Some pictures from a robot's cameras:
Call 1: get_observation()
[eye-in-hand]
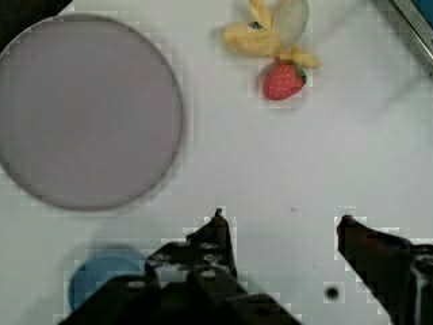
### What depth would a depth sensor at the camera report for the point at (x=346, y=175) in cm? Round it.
From the lens, the point at (x=346, y=175) is about 55 cm away.

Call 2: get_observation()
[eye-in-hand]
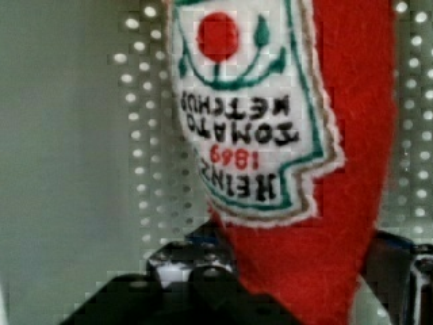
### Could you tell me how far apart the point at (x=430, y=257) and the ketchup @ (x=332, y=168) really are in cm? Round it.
The vector from the point at (x=430, y=257) to the ketchup @ (x=332, y=168) has a length of 4 cm.

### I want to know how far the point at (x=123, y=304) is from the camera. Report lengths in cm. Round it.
The estimated depth of the point at (x=123, y=304) from the camera is 10 cm.

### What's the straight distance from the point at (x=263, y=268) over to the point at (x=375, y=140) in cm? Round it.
The real-world distance between the point at (x=263, y=268) and the point at (x=375, y=140) is approximately 5 cm.

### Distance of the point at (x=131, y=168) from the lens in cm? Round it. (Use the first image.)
From where the picture was taken, the point at (x=131, y=168) is about 53 cm away.

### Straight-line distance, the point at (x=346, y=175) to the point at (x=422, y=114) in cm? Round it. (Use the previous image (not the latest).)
The segment joining the point at (x=346, y=175) and the point at (x=422, y=114) has a length of 13 cm.

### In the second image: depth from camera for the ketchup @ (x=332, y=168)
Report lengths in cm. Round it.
Looking through the camera, the ketchup @ (x=332, y=168) is about 12 cm away.

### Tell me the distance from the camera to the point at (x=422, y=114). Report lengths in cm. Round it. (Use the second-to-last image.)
Looking through the camera, the point at (x=422, y=114) is about 56 cm away.

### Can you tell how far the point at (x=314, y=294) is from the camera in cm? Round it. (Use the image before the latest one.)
The estimated depth of the point at (x=314, y=294) from the camera is 55 cm.

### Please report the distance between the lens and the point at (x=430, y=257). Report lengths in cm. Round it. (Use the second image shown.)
The point at (x=430, y=257) lies at roughly 13 cm from the camera.

